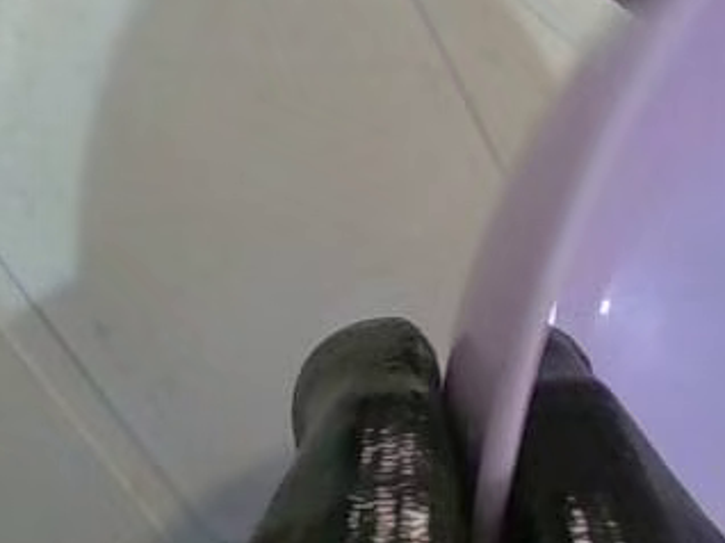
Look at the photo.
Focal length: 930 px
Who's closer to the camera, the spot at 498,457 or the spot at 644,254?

the spot at 498,457

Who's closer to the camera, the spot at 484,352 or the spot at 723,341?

the spot at 484,352

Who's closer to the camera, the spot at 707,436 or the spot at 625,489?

the spot at 625,489

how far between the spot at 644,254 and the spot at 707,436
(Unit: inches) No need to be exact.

1 inch

